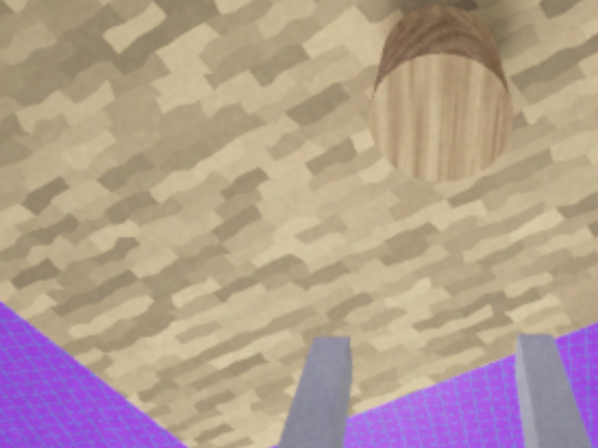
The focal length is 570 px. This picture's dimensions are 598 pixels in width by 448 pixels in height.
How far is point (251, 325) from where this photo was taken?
419mm

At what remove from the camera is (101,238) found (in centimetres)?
39.3

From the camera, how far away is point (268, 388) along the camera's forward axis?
0.457m

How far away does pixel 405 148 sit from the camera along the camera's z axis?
0.238m

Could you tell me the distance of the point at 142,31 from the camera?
11.87 inches

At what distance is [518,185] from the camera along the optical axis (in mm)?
311

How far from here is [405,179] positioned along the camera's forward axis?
1.062ft

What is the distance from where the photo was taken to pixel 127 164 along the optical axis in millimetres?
355

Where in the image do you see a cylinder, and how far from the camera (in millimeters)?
(440, 96), 220 millimeters
